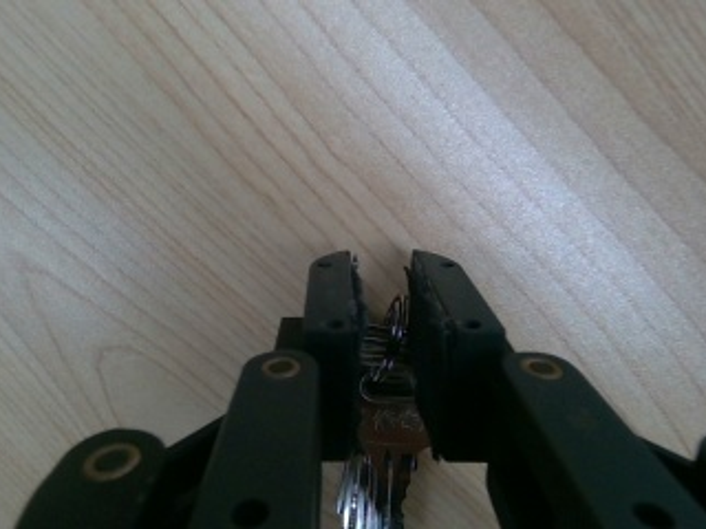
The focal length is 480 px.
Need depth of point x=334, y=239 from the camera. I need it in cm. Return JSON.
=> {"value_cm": 11.4}
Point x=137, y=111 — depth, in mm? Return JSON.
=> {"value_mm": 112}
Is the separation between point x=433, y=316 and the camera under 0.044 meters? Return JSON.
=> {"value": false}
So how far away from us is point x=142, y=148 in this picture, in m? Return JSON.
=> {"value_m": 0.113}
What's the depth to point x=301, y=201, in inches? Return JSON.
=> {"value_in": 4.5}
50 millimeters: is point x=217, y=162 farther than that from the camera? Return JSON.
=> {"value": true}
